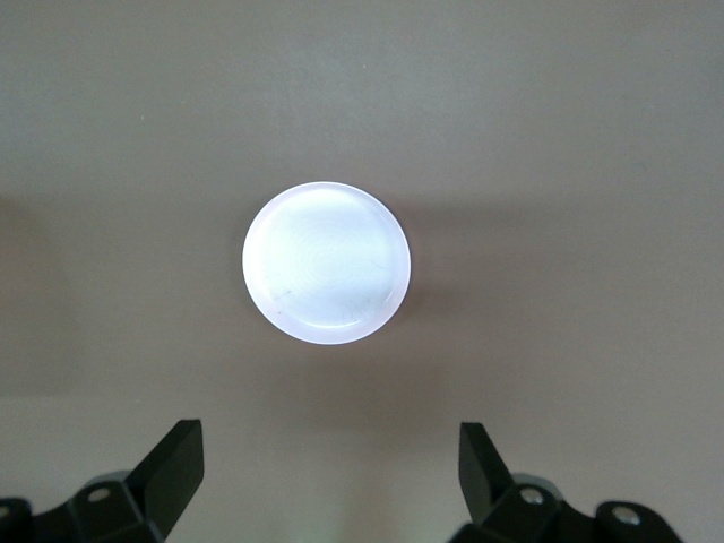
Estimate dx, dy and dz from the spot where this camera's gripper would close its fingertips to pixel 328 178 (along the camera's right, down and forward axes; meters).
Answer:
(-0.028, -0.162, 0.309)

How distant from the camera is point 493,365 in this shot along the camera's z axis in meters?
0.524

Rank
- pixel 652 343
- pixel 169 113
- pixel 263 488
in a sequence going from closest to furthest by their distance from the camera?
pixel 169 113, pixel 652 343, pixel 263 488

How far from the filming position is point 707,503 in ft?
1.839

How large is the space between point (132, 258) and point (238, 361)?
173mm

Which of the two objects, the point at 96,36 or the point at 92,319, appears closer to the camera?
the point at 96,36

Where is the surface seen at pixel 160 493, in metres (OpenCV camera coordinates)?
(-0.056, 0.060, 0.118)

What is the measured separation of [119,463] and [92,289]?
250 mm

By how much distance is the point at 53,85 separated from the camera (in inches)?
18.09

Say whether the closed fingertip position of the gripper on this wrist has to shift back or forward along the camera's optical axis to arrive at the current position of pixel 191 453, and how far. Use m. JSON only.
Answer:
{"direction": "back", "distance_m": 0.023}

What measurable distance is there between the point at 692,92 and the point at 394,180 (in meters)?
0.309

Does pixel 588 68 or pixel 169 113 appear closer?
pixel 588 68

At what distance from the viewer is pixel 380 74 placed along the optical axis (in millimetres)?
442

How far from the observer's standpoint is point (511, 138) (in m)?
0.453

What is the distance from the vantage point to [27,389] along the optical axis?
0.565 m

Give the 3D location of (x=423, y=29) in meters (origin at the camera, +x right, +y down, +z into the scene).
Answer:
(0.058, -0.240, 0.429)

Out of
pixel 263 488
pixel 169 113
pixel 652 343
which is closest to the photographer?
pixel 169 113

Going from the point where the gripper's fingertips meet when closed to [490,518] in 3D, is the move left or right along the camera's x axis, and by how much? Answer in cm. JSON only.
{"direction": "right", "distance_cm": 3.9}

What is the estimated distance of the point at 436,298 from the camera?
1.655ft

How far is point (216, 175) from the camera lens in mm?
478

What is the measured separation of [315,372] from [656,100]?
47.4cm

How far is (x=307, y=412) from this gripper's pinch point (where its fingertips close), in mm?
412

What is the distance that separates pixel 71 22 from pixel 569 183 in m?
0.541

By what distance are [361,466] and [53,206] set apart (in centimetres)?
48.9

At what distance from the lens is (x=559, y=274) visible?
49.0cm

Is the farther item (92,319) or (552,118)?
(92,319)

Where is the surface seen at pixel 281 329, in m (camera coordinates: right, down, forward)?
(-0.097, 0.065, 0.509)
